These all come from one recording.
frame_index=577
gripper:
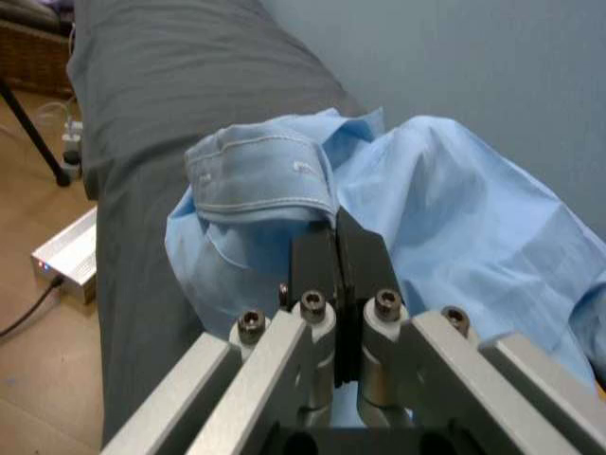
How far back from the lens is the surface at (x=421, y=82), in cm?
67.8 cm

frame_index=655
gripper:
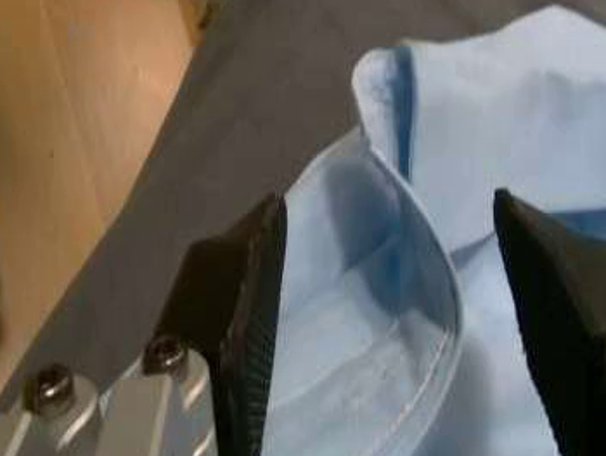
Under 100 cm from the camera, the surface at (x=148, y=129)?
yes

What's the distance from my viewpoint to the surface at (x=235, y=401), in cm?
9.5 cm

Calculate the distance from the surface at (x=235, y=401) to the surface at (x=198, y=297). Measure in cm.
1.8 cm

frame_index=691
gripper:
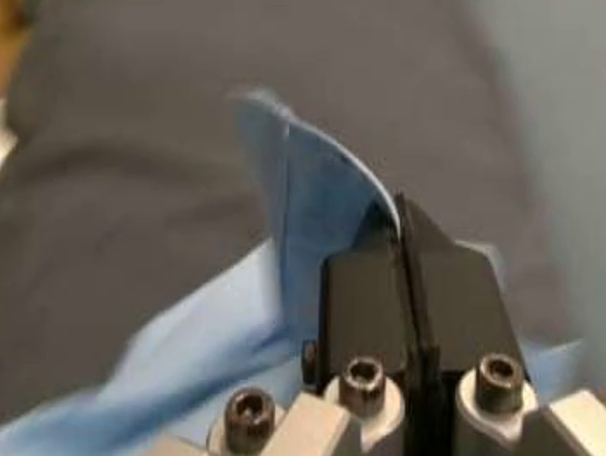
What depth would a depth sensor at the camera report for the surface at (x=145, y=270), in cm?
29.2 cm

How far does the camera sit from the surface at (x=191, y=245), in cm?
31.2 cm

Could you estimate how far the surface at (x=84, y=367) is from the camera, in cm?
25.6 cm

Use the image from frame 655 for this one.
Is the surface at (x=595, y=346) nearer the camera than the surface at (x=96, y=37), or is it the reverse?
the surface at (x=595, y=346)

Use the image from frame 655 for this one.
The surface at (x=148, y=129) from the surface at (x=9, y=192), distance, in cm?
16.0 cm

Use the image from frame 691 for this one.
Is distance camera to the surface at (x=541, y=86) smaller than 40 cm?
no

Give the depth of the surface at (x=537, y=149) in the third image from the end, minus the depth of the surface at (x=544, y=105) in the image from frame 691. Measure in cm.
-29.3 cm

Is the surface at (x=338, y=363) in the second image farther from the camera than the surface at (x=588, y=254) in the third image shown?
no

